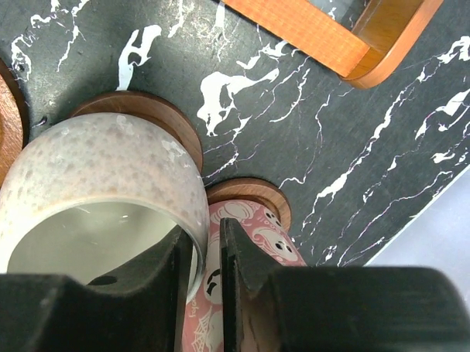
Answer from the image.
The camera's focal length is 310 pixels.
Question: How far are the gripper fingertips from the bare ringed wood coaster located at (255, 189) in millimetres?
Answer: 81 mm

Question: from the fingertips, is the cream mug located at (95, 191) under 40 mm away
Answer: no

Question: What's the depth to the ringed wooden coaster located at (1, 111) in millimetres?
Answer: 152 mm

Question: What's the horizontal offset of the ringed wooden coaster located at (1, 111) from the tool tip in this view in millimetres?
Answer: left by 103 mm

